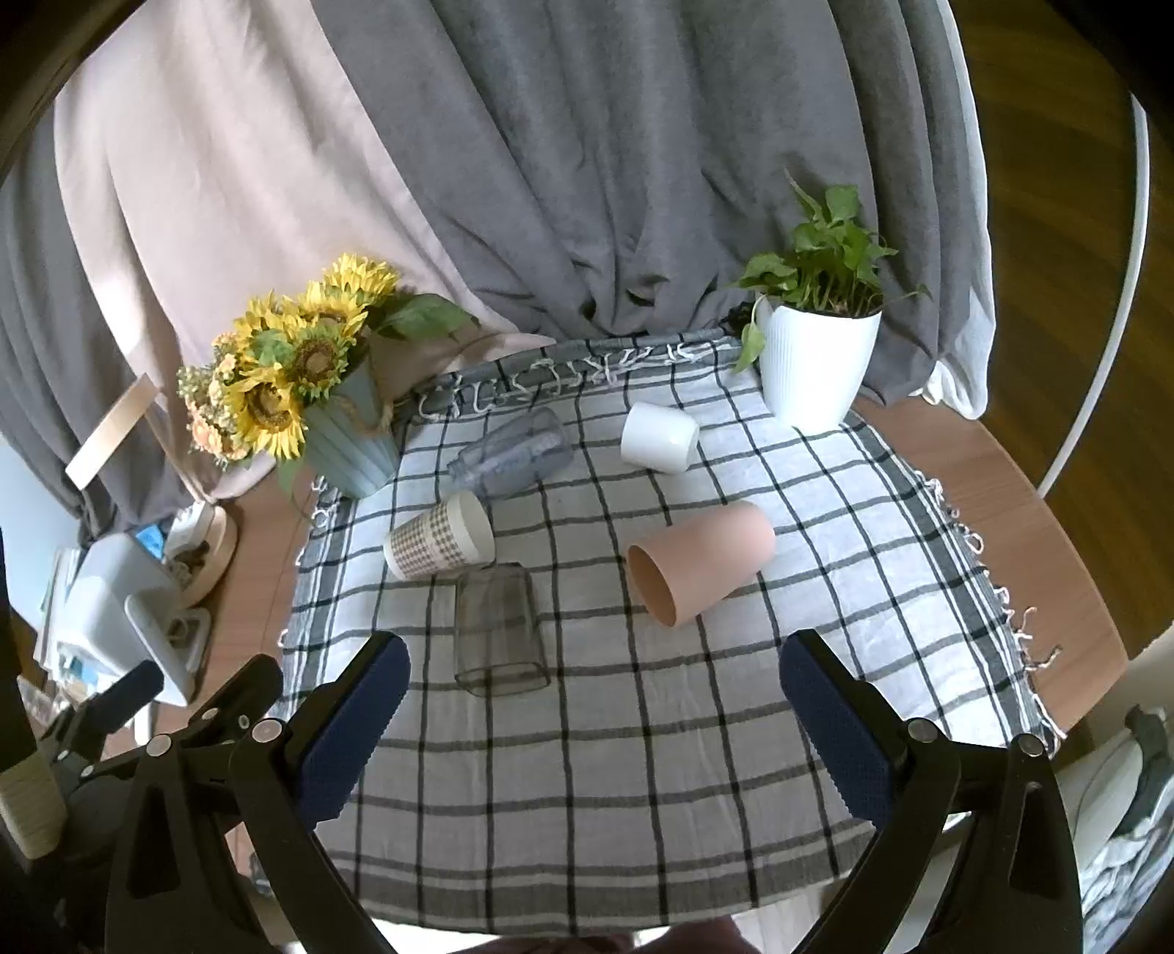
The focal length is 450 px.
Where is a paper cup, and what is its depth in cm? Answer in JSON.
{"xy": [450, 534], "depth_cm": 38.3}
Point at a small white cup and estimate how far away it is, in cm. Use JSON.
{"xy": [658, 439], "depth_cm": 43.5}
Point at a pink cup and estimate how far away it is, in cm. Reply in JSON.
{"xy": [690, 564], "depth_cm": 31.7}
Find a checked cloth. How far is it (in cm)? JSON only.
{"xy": [658, 787], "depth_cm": 27.1}
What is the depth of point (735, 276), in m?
0.558
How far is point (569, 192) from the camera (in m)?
0.420
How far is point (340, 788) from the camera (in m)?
0.066
